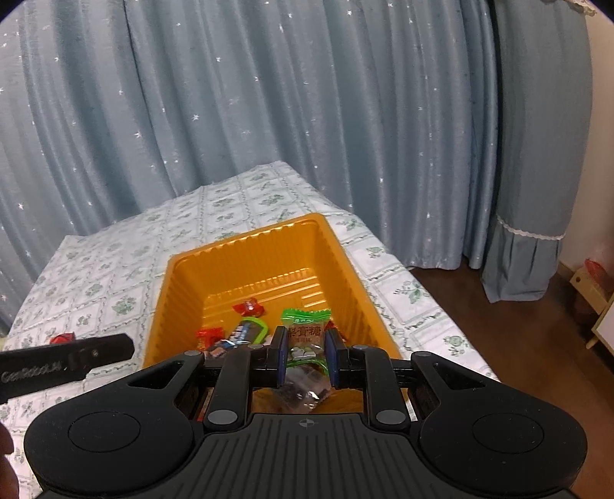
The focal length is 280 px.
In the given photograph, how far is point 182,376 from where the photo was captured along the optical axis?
0.238 feet

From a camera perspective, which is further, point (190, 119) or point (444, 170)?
point (444, 170)

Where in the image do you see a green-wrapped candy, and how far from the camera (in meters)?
[305,338], 0.140 meters

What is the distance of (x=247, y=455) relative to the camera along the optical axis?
0.148 ft

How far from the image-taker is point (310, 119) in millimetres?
834

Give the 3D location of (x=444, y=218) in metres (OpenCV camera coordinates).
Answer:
(0.632, -0.212, 1.191)

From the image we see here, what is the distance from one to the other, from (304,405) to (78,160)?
0.92 meters

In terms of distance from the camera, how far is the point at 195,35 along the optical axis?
1.879 ft

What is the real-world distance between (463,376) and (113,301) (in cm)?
51.7

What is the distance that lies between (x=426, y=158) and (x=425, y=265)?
0.55 m

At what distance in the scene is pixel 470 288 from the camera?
1251 millimetres

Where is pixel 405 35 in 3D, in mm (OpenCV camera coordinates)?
(353, -814, 725)

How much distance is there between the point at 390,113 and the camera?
858 mm

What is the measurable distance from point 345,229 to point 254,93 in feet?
1.72

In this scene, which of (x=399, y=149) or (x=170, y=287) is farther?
(x=399, y=149)

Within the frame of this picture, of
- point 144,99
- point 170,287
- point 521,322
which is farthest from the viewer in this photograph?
point 521,322

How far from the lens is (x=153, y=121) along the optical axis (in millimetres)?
646

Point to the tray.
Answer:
(184,291)

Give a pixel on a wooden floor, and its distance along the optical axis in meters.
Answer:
(518,345), 0.951 meters

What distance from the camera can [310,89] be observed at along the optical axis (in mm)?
772
